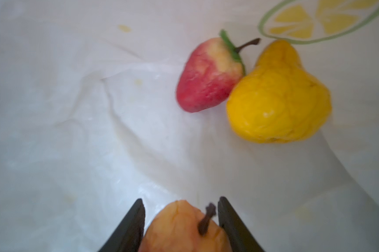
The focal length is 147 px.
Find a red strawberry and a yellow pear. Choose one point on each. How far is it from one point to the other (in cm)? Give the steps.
Red strawberry: pixel (210, 75), depth ≈ 12.1 cm
Yellow pear: pixel (279, 94), depth ≈ 10.1 cm
Offset in the image plane ≈ 4.7 cm
Depth offset = 12.1 - 10.1 = 2.0 cm
Total distance = sqrt(offset in the image plane^2 + depth offset^2) = sqrt(4.7^2 + 2.0^2) = 5.1 cm
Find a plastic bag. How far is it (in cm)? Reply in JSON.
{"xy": [57, 108], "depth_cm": 20.7}
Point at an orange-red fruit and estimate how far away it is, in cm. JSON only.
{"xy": [184, 230], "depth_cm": 6.8}
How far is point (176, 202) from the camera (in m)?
0.080
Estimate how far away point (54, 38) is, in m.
0.234
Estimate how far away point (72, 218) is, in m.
0.173
